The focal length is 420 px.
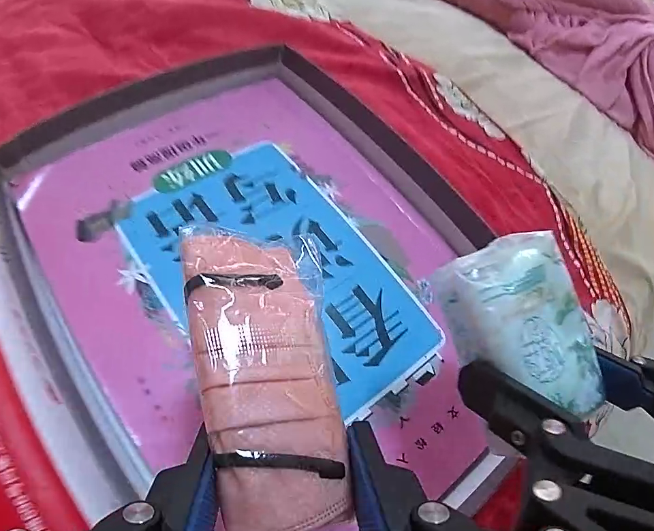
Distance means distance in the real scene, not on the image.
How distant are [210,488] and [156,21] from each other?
1.268 ft

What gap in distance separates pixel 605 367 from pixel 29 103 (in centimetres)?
40.3

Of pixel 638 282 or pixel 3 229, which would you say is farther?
pixel 638 282

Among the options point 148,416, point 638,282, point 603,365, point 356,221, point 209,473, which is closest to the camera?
point 209,473

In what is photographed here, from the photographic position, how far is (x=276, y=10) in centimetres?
37.8

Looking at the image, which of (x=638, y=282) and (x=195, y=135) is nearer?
(x=195, y=135)

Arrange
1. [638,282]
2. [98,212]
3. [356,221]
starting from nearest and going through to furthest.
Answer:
[98,212] < [356,221] < [638,282]

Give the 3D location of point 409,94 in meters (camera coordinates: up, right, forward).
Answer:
(0.149, 0.073, 0.336)

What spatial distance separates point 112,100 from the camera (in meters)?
0.23

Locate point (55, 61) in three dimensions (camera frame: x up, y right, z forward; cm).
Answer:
(19.3, -23.0, 28.2)

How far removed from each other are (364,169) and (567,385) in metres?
0.19

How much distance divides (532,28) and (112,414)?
67.4cm

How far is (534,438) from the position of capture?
0.10m

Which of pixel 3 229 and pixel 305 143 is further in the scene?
pixel 305 143

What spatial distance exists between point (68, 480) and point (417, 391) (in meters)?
0.16

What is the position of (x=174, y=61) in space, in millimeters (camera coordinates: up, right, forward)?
(173, -120, 300)

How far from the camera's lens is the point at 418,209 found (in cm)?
26.6

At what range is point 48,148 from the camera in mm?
213

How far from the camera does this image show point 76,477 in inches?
3.64

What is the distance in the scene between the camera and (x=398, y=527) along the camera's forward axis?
0.07 metres

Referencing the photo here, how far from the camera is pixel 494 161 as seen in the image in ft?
1.04

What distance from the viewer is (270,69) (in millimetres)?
296

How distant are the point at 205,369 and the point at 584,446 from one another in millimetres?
106
